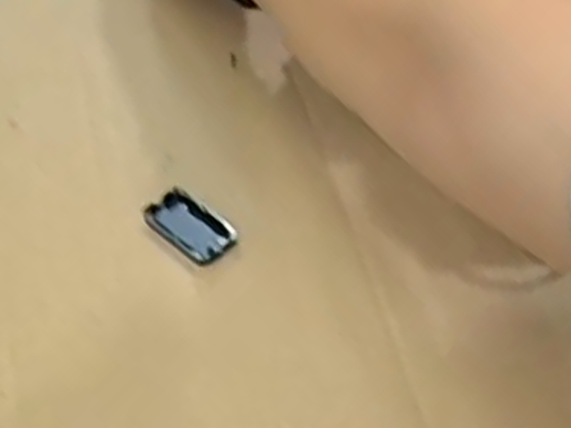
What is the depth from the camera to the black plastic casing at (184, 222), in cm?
41.8
